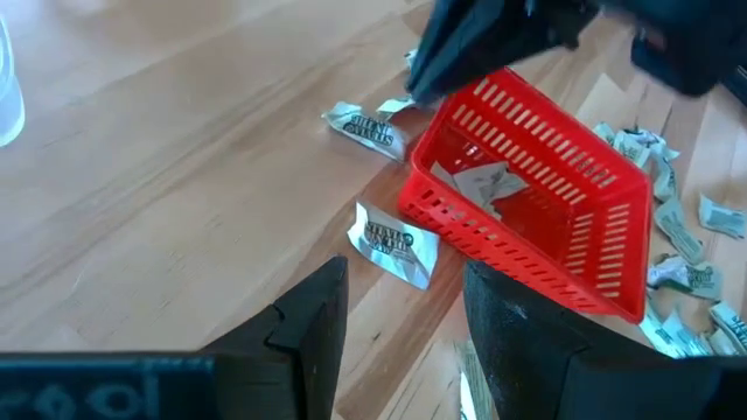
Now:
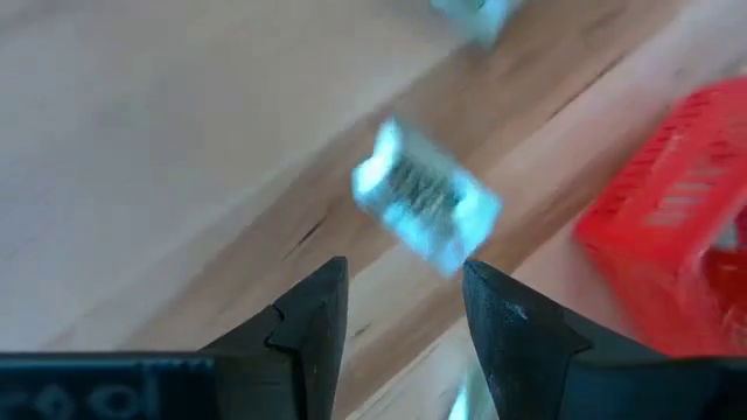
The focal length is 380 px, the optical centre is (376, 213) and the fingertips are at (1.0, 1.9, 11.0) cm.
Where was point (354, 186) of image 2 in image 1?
[350, 240]
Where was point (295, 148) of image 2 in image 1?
[314, 224]
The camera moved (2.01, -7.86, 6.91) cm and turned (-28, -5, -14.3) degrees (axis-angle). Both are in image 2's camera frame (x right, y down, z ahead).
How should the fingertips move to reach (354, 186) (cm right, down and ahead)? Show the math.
Same point in image 1: (350, 240)
Lens distortion: small
Without the rotation = (350, 240) rotated by (28, 5, 14.3) degrees = (401, 43)
Shift in y = 43 - 186 = -143 px
Pixels from centre = 43 - 213 = -170 px
Depth = (focal length · move down - pixels from centre · move ahead) / shift = (380 · (-7.86) - (-170) · 6.91) / (-143) = (-2986.8 - (-1174.7)) / (-143) = -1812.1 / (-143) = 12.7 cm
Right of the camera = (x - centre x) · depth / focal length = (354 - 376) · 12.7 / 380 = -0.7 cm
Down from the camera = (y - centre y) · depth / focal length = (186 - 213) · 12.7 / 380 = -0.9 cm
Offset = (right, down, depth) - fingertips = (-0.7, -0.9, 12.7) - (1.0, 1.9, 11.0) = (-1.7, -2.8, 1.7) cm
Between the fingers? no
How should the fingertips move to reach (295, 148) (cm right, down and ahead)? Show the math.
Same point in image 1: (314, 224)
Lens distortion: small
Without the rotation = (314, 224) rotated by (28, 5, 14.3) degrees = (367, 14)
Shift in y = 14 - 148 = -134 px
Pixels from centre = 14 - 213 = -199 px
Depth = (focal length · move down - pixels from centre · move ahead) / shift = (380 · (-7.86) - (-199) · 6.91) / (-134) = (-2986.8 - (-1375.09)) / (-134) = -1611.71 / (-134) = 12.0 cm
Right of the camera = (x - centre x) · depth / focal length = (295 - 376) · 12.0 / 380 = -2.6 cm
Down from the camera = (y - centre y) · depth / focal length = (148 - 213) · 12.0 / 380 = -2.1 cm
Offset = (right, down, depth) - fingertips = (-2.6, -2.1, 12.0) - (1.0, 1.9, 11.0) = (-3.6, -4.0, 1.0) cm
Between the fingers? no
